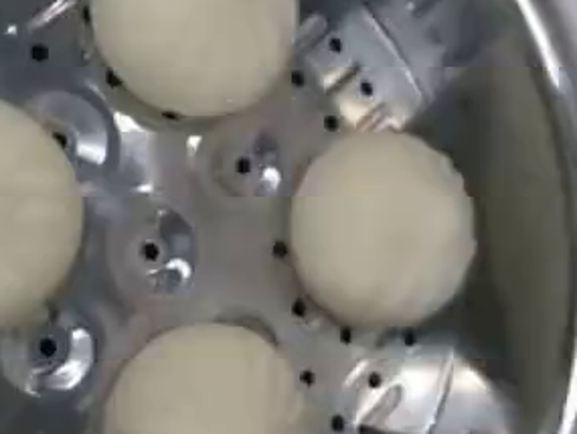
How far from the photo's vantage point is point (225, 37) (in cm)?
22.2

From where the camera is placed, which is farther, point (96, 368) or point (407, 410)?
point (407, 410)

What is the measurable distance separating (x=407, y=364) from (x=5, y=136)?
0.18 meters

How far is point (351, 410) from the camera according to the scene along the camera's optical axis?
265mm

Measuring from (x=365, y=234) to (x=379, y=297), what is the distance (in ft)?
0.08

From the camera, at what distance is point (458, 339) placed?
0.924 feet

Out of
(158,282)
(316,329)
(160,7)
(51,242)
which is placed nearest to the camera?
(51,242)

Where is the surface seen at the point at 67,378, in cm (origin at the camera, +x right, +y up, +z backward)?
(-7.7, -5.5, -21.8)

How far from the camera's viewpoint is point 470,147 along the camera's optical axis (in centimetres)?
27.9

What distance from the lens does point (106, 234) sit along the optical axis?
0.760 ft

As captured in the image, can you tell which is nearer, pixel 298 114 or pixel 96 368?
pixel 96 368

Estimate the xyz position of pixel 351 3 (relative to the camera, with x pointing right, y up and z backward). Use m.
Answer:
(0.024, 0.087, -0.286)

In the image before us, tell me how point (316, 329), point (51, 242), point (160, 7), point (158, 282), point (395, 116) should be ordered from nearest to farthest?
point (51, 242)
point (160, 7)
point (158, 282)
point (316, 329)
point (395, 116)

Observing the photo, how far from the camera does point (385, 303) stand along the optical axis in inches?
9.70

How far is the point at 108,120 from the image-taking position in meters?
0.24

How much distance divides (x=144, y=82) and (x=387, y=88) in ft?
0.36

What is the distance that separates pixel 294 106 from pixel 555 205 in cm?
10.4

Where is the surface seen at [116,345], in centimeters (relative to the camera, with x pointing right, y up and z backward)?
(-6.1, -4.6, -22.7)

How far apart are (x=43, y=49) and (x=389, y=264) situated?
0.15m

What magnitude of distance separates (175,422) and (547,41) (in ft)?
0.59

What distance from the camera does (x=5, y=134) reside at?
0.606 ft

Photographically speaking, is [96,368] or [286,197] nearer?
[96,368]

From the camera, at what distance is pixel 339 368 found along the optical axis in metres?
0.27
